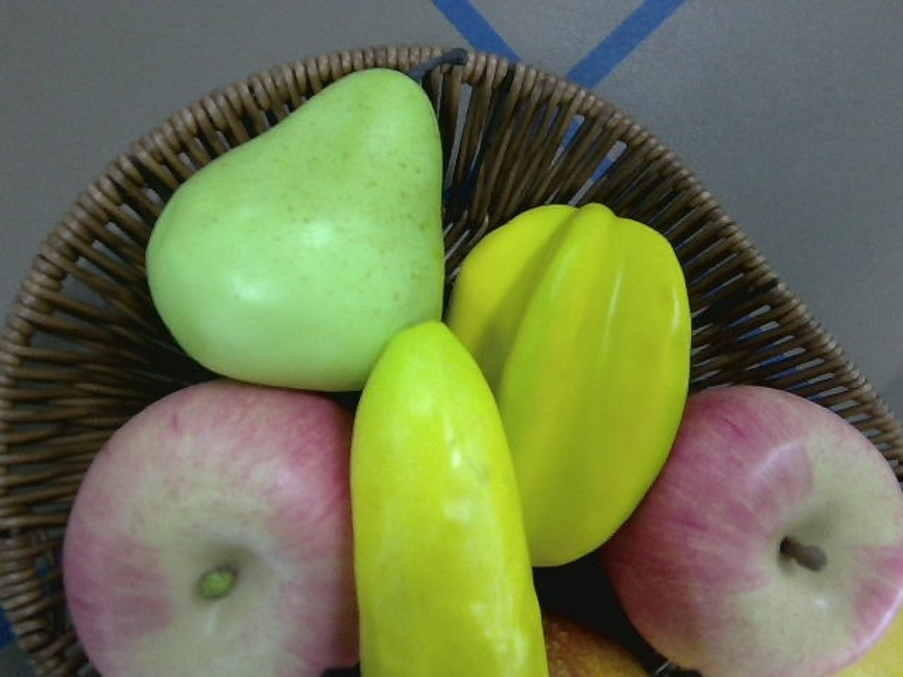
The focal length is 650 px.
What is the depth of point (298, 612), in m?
0.14
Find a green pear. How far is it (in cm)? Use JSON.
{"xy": [297, 253], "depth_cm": 14.6}
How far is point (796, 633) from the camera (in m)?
0.16
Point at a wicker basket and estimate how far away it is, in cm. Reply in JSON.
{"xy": [89, 353], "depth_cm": 19.0}
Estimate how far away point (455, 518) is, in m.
0.13
